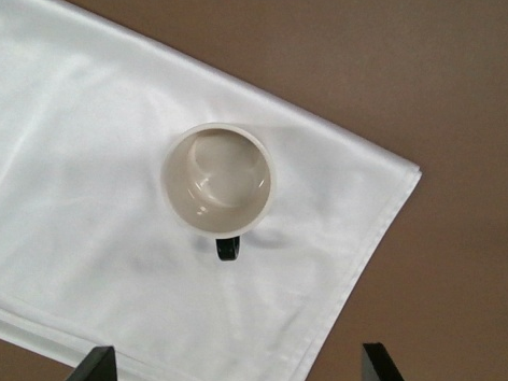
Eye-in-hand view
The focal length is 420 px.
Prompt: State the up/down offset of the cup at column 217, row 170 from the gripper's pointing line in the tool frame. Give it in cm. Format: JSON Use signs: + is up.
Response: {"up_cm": 5.8}

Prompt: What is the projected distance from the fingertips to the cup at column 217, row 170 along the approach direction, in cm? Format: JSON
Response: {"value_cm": 26.7}

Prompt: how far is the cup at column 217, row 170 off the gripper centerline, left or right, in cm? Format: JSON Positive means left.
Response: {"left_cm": 3.7}

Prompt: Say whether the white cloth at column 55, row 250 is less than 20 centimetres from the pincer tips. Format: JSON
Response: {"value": false}

